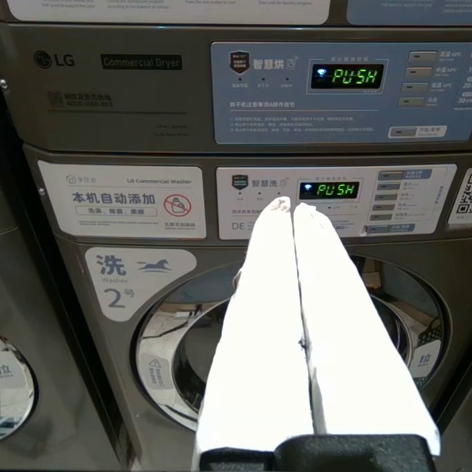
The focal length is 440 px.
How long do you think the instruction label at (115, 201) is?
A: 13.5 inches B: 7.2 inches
B

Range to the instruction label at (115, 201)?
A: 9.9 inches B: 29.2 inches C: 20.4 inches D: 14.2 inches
C

